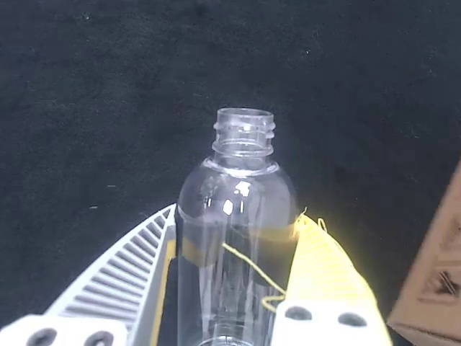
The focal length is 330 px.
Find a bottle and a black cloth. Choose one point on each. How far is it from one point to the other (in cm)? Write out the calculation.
Bottle: pixel (238, 201), depth ≈ 10.9 cm
Black cloth: pixel (114, 86), depth ≈ 17.9 cm
Gap in the image plane ≈ 8.5 cm
Depth gap = 17.9 - 10.9 = 7.0 cm
Distance = √(gap in the image plane² + depth gap²) = √(8.5² + 7.0²) = 11.0 cm
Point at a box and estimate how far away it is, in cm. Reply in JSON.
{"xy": [426, 313], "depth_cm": 15.5}
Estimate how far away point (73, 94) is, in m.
0.174
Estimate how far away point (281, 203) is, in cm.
11.2
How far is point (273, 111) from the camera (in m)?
0.193
